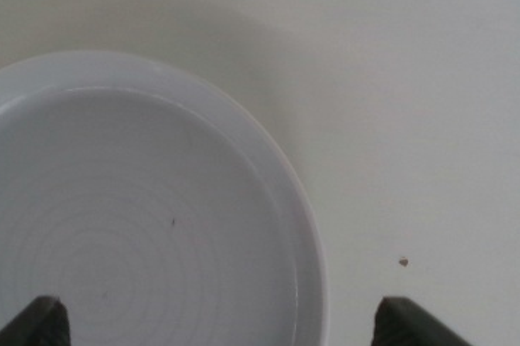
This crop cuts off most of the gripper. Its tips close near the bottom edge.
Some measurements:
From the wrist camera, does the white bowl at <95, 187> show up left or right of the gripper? left
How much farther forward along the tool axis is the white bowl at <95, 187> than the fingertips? about 135mm
